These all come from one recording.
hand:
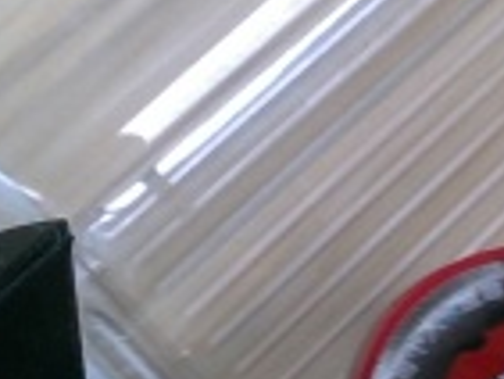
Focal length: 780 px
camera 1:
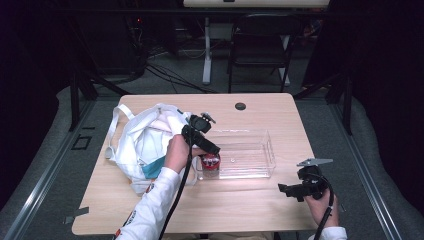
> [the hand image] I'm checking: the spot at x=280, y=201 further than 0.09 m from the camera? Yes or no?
yes
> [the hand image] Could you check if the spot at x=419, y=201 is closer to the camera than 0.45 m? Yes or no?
yes
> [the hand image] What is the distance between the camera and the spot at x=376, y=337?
0.13 m
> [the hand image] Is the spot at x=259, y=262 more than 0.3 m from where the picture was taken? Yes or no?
no
